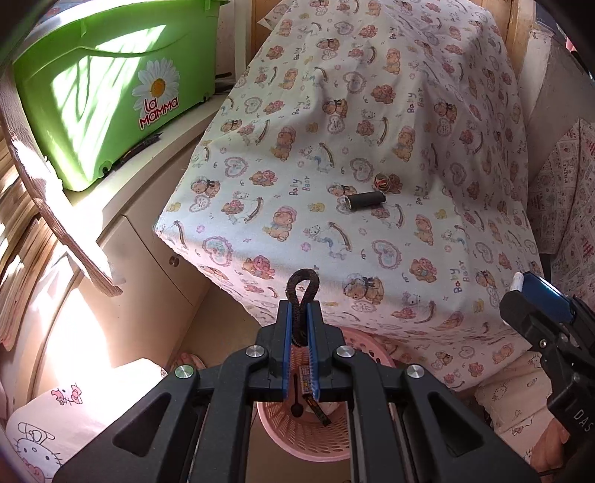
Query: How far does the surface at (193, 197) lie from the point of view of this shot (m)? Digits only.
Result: 0.247
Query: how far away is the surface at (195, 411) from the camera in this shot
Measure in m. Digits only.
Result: 0.056
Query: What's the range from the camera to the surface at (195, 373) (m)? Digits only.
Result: 0.065
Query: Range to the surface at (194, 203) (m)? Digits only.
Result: 0.244
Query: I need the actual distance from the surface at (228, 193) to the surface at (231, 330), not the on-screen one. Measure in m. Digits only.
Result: 0.426
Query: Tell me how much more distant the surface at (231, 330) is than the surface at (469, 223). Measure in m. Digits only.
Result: 0.304
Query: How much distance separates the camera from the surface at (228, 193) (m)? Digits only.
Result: 0.255
